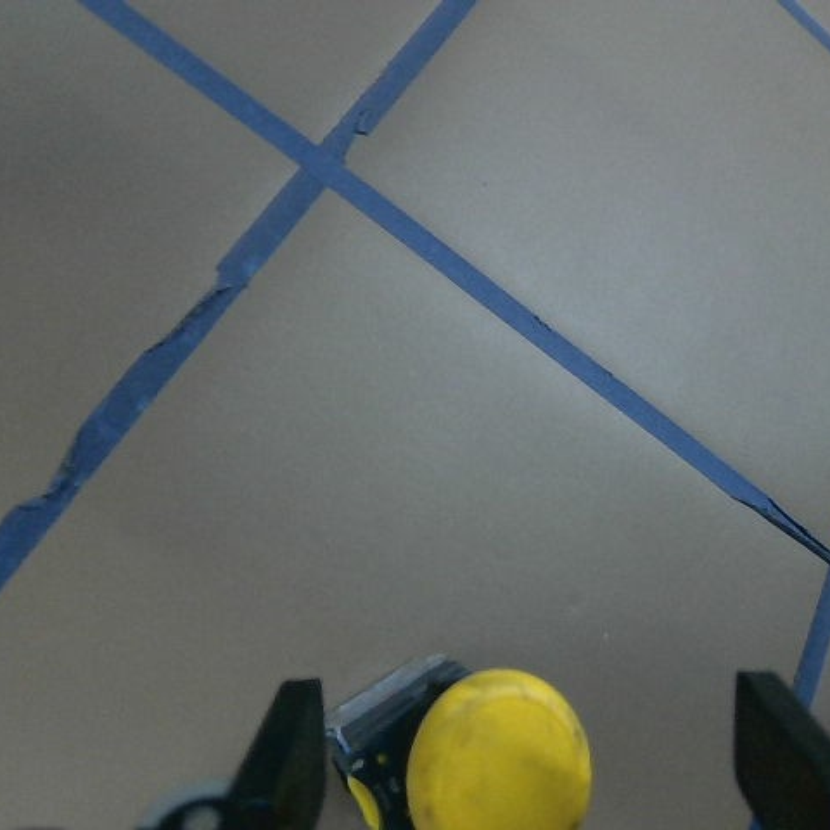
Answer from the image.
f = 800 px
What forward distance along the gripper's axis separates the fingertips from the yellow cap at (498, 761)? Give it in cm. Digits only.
1.6

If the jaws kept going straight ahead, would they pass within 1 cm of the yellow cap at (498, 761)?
No

